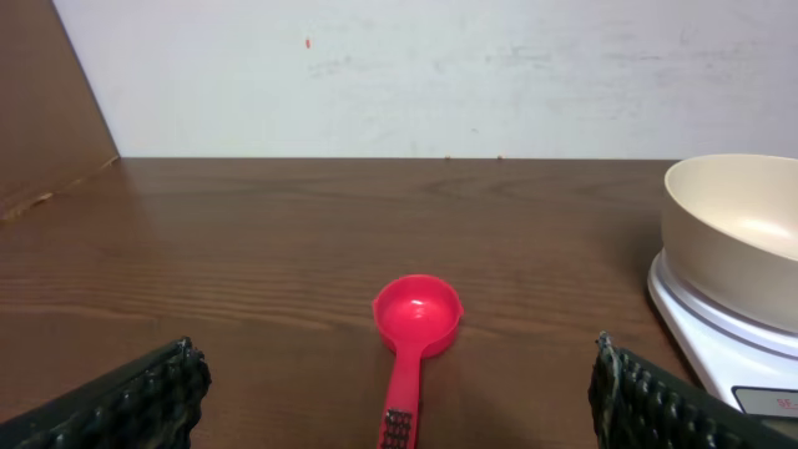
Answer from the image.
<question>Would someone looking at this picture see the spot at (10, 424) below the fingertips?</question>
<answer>Yes.</answer>
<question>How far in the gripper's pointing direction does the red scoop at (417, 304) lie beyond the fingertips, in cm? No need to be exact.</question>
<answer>19 centimetres more.</answer>
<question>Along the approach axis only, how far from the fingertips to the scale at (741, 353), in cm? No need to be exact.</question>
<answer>That'd be 13 centimetres.</answer>
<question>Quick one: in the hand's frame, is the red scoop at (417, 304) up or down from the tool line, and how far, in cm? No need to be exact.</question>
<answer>Shift 12 centimetres down.</answer>
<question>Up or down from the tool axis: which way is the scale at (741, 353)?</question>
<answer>You'd move down.</answer>
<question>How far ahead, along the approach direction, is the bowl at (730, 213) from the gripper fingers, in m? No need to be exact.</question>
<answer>That'd be 0.24 metres.</answer>
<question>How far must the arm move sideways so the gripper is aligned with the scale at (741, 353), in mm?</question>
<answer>For the scale at (741, 353): 222 millimetres right.</answer>
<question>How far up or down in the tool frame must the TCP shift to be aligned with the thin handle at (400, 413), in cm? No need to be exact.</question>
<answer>Move 14 centimetres down.</answer>
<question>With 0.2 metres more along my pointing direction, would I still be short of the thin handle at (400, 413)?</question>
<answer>no</answer>
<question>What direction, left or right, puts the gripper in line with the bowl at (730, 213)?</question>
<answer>Looks like right.</answer>
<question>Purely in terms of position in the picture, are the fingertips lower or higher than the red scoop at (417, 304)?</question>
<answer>The fingertips are lower in the picture.</answer>
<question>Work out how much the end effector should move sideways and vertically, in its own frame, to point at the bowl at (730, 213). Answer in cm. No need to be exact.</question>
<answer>Move the gripper 28 centimetres right and 7 centimetres down.</answer>
